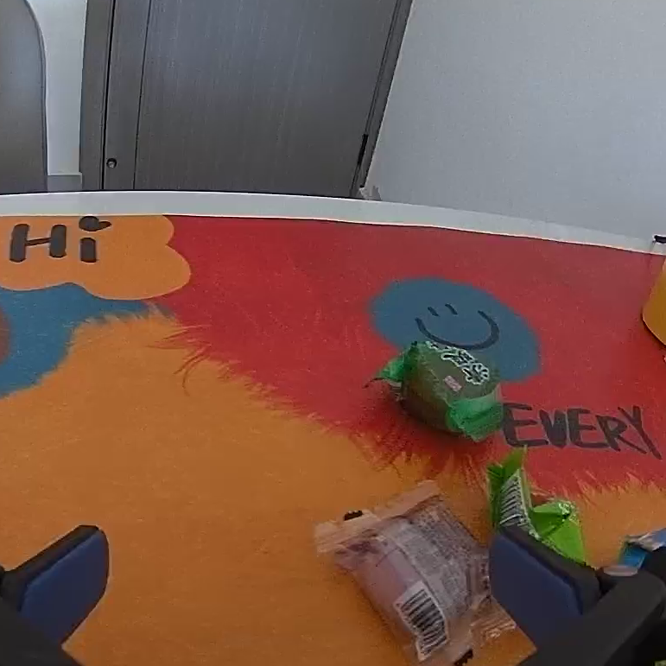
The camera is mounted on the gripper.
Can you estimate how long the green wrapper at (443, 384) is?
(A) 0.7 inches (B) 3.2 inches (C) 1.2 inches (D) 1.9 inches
(D)
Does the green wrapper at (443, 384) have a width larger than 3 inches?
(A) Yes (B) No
(B)
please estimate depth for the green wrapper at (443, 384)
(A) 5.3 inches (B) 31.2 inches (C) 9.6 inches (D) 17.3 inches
(C)
